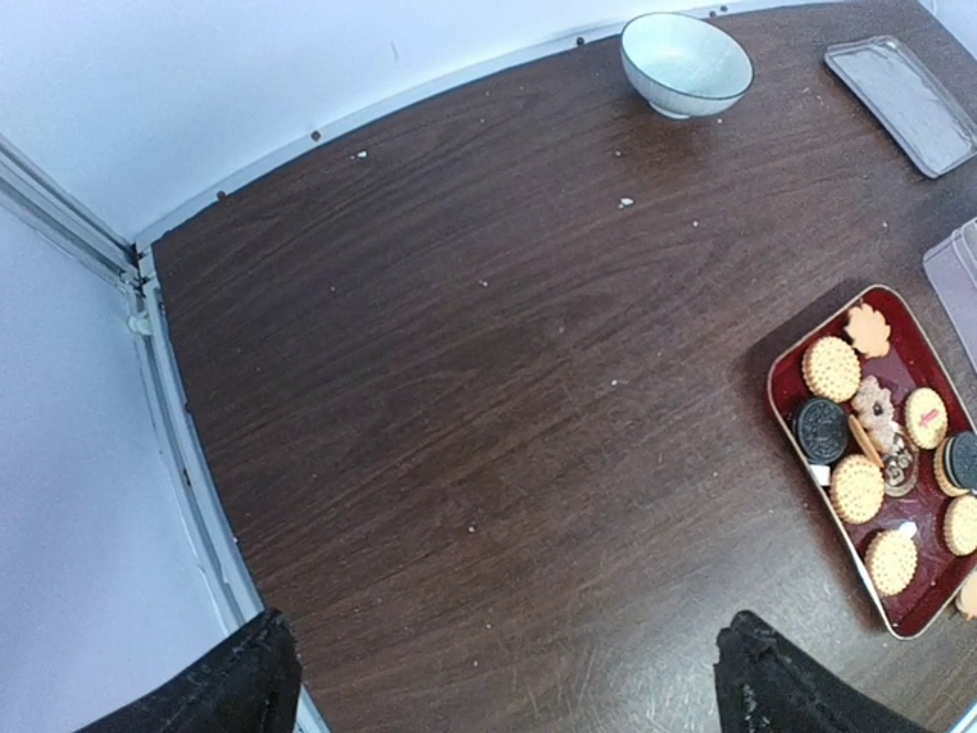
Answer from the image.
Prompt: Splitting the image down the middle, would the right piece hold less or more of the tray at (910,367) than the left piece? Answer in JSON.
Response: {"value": "more"}

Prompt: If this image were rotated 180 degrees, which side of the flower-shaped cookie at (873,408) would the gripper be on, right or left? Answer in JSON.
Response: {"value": "right"}

